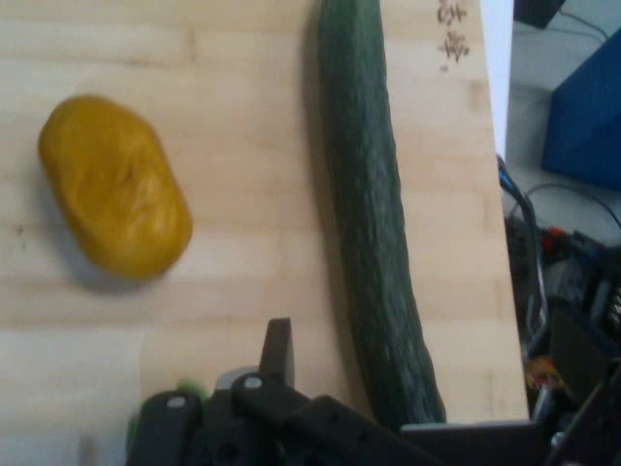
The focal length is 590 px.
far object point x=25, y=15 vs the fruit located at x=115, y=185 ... point x=25, y=15
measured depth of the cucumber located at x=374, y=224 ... 0.28 m
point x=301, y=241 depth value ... 0.30 m
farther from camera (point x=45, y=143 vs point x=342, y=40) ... point x=342, y=40
